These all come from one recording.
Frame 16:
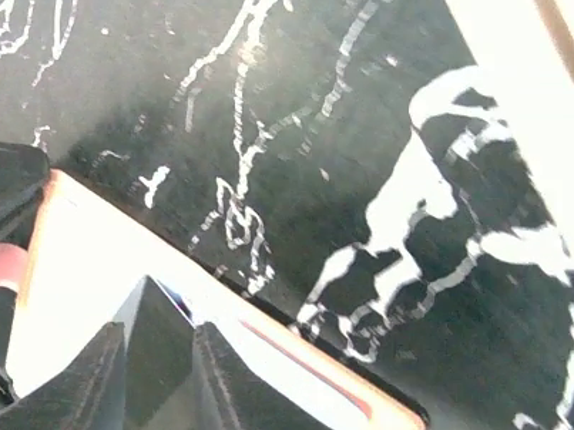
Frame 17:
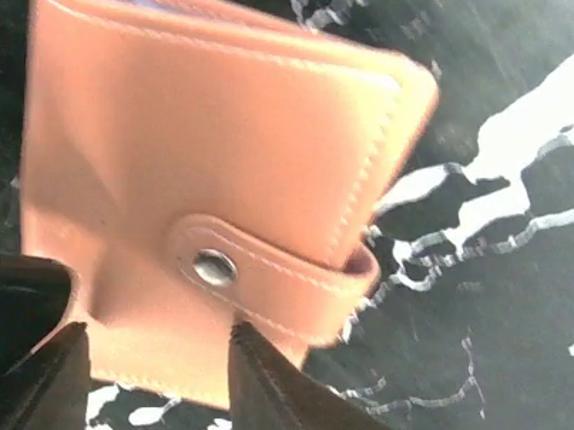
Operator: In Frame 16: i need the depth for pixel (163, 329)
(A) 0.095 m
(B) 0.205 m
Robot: B
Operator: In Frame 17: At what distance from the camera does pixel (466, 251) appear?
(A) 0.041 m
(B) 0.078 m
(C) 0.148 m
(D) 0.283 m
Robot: C
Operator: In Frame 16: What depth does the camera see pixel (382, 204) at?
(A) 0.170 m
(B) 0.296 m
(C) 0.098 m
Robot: A
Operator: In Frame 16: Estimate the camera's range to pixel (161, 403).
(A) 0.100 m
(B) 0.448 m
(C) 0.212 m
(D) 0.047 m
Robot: C
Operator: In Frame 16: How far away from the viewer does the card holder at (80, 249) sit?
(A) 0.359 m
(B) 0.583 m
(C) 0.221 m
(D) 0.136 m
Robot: C
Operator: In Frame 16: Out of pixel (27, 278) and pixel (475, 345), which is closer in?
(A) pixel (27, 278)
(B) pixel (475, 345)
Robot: B
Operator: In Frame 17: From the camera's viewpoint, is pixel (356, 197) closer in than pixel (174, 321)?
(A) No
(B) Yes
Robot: B
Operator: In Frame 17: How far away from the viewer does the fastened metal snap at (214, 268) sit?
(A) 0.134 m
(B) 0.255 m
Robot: A
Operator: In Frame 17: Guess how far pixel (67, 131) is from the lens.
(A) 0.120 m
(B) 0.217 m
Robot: A
